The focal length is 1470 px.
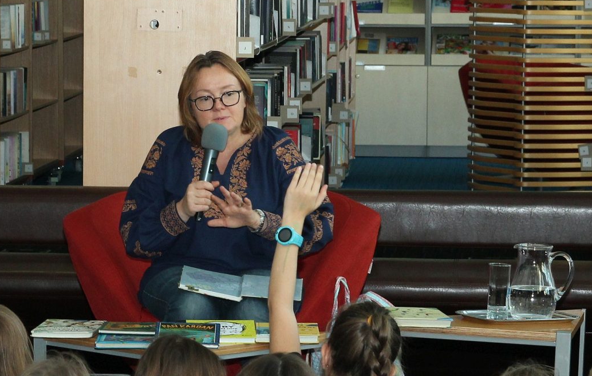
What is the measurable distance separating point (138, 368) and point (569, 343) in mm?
1742

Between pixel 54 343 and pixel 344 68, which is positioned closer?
pixel 54 343

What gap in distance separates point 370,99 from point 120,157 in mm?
7521

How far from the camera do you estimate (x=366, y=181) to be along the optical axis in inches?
451

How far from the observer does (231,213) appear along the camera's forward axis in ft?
14.1

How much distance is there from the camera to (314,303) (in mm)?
4834

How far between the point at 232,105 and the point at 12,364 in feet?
4.56

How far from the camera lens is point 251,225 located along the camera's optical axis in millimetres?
4317

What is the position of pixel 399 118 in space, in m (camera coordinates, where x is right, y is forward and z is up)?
(0.93, 13.20, 0.62)

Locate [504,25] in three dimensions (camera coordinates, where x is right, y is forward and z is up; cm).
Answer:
(150, 1070, 117)

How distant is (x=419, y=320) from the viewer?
4418 mm

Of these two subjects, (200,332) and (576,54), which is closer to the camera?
(200,332)

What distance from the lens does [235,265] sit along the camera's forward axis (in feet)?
14.7

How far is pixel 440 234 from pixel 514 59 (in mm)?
5007

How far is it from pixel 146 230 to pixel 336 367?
4.89 feet

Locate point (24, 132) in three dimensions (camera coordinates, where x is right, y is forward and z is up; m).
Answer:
(-1.97, 10.62, 0.40)

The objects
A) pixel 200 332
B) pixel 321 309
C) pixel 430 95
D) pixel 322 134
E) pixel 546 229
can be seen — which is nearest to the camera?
pixel 200 332

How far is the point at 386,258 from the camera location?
625 cm

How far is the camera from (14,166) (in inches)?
410

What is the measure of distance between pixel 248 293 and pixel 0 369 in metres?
1.13

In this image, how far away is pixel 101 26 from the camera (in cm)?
576

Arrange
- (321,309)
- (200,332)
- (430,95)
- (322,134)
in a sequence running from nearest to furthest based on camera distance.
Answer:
(200,332) < (321,309) < (322,134) < (430,95)
